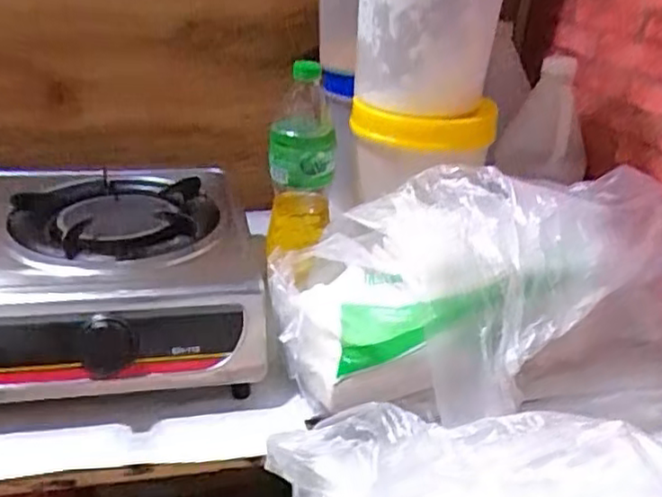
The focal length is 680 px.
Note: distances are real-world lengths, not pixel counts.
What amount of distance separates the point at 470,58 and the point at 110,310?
43.0cm

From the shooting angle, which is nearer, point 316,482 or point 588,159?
point 316,482

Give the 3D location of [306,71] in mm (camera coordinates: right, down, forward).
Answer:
(-26, -185, 711)

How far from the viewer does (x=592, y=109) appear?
84.8 centimetres

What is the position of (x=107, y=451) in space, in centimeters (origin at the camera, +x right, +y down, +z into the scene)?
(-20.5, 18.6, 61.2)

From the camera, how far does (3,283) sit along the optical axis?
622 mm

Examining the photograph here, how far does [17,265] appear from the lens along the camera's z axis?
0.651m

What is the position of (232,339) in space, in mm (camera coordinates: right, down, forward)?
(-92, 85, 627)

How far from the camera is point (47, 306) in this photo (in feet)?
2.029

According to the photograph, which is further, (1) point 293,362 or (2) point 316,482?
(1) point 293,362

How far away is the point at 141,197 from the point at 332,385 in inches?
13.54

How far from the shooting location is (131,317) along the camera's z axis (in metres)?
0.622

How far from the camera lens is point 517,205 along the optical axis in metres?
0.609

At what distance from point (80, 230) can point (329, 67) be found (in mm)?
350

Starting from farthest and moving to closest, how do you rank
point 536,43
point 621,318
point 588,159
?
point 536,43, point 588,159, point 621,318

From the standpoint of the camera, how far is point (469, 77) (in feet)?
2.301

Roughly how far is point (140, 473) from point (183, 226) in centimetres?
26.7

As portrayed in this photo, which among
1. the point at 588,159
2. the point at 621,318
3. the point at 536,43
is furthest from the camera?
the point at 536,43

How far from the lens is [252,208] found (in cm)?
103.8

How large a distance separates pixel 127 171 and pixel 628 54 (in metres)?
0.601

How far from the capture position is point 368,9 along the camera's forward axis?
65.9 cm

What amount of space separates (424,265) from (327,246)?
10.7cm

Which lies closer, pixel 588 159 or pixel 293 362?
pixel 293 362
